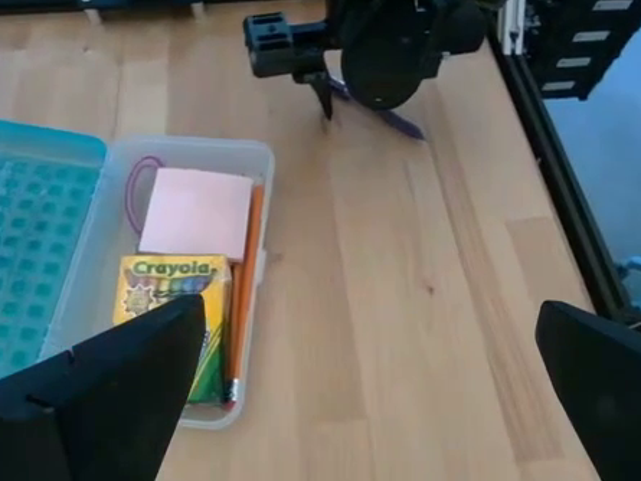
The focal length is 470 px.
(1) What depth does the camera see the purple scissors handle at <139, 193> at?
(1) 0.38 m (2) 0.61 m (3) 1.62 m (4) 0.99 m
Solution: (1)
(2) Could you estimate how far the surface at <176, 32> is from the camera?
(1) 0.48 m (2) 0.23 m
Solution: (1)
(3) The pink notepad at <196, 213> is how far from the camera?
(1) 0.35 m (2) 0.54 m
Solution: (1)
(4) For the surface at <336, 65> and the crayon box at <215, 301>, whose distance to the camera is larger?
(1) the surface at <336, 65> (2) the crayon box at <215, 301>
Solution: (1)
